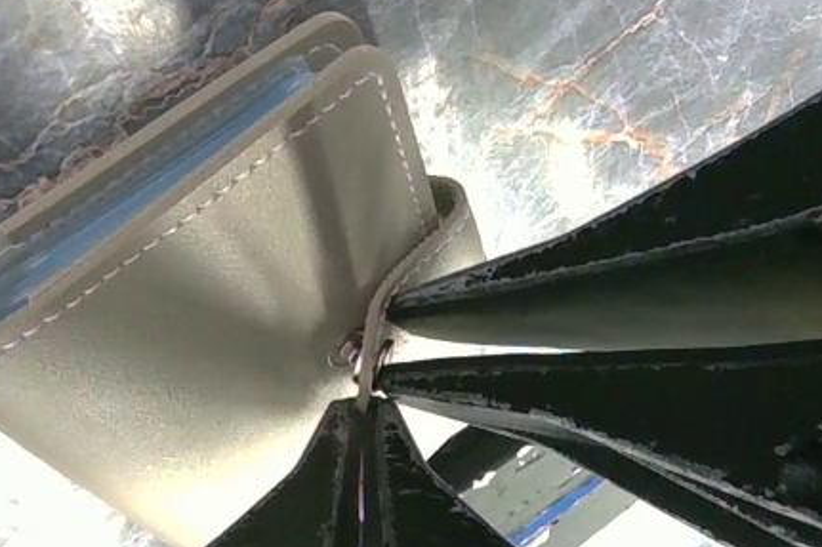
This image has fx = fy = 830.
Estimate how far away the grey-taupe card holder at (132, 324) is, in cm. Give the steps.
Real span ≈ 7.4 cm
Edge pixels: (22, 444), (415, 139)
Span in the image = √((415 − 22)² + (444 − 139)²) = 497 px
Depth = focal length × real span ÷ span in the image = 830 × 7.4 ÷ 497 = 12.4 cm
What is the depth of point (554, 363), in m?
0.113
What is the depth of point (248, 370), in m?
0.131
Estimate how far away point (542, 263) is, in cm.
11.9
